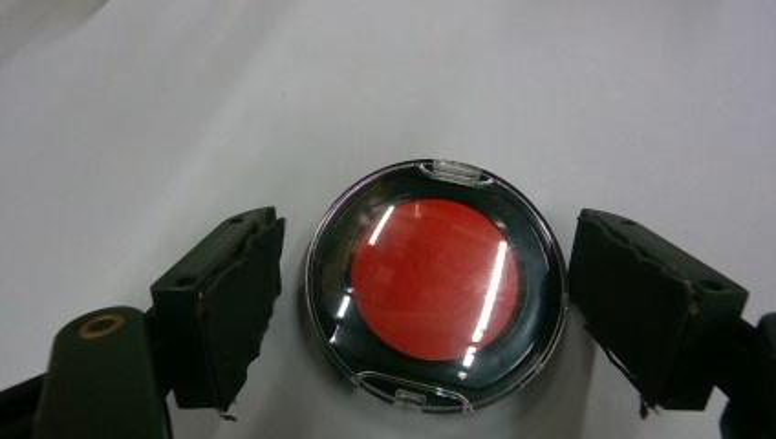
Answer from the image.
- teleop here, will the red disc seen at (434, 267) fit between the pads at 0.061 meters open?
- Yes
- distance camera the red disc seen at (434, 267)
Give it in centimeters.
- The red disc seen at (434, 267) is at a depth of 9.5 centimeters.
